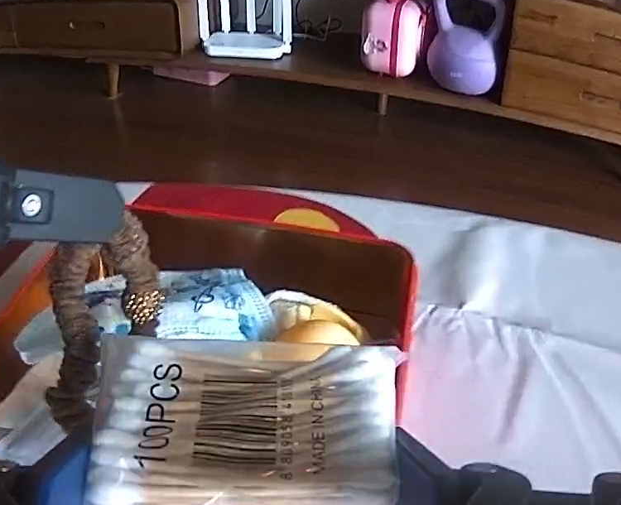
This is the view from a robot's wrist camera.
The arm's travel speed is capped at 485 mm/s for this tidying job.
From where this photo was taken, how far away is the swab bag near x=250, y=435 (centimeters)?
12.2 cm.
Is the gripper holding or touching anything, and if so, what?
A clear bag of cotton swabs, it seems.
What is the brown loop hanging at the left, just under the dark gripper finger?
It looks like a fuzzy brown hair tie with a gold beaded band.
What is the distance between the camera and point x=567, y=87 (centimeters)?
130.1 cm.
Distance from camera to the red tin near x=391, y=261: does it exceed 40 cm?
No.
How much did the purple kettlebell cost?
The photo doesn't show what the kettlebell cost, so I can't tell.
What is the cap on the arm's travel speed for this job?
485 mm/s
